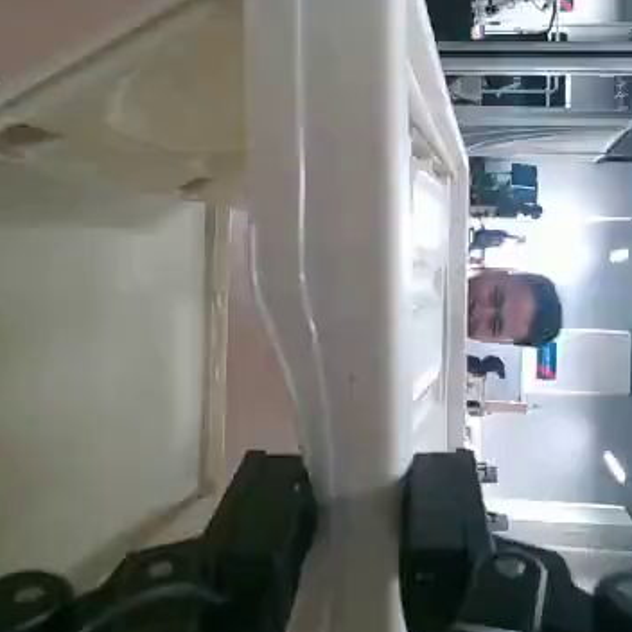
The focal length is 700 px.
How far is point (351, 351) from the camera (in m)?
0.127
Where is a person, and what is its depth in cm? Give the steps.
Pixel: (514, 307)
Edge pixels: (511, 343), (518, 271)
Size in the image = √((518 - 511)² + (343 - 271)²) = 72 px
Physical size ≈ 16.5 cm
Distance = focal length · physical size / size in the image = 700 · 16.5 / 72 = 160.4 cm
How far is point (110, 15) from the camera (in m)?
0.436
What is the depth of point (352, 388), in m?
0.128
